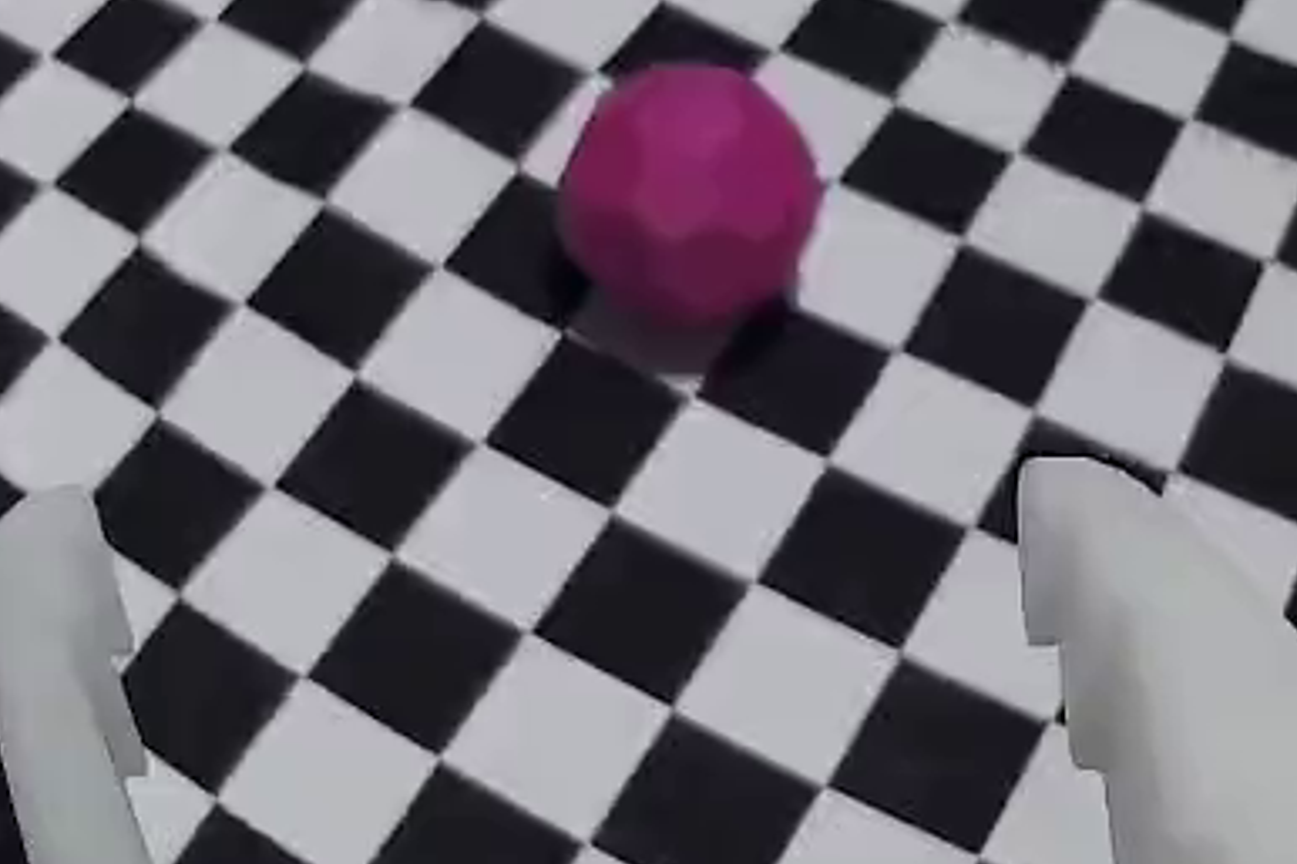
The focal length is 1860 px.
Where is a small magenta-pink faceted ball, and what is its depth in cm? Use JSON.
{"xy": [693, 189], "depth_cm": 22.3}
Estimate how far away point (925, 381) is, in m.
0.243
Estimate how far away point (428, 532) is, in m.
0.222
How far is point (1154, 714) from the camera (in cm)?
8.8
